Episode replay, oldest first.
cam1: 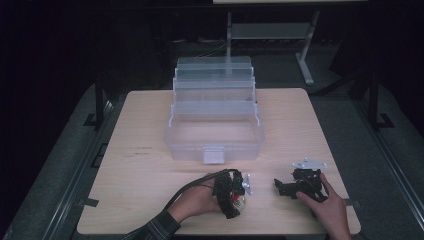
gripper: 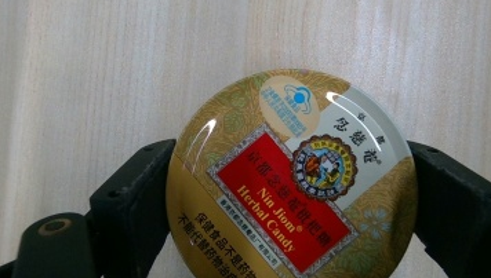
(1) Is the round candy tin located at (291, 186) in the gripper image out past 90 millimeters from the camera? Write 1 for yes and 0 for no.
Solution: 0
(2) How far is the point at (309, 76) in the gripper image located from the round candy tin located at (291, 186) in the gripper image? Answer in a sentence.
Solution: Taking depth into account, the point at (309, 76) in the gripper image and the round candy tin located at (291, 186) in the gripper image are 27 millimeters apart.
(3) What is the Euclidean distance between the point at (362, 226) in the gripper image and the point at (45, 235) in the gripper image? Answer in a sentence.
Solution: The estimated distance from the point at (45, 235) in the gripper image to the point at (362, 226) in the gripper image is 69 millimeters.
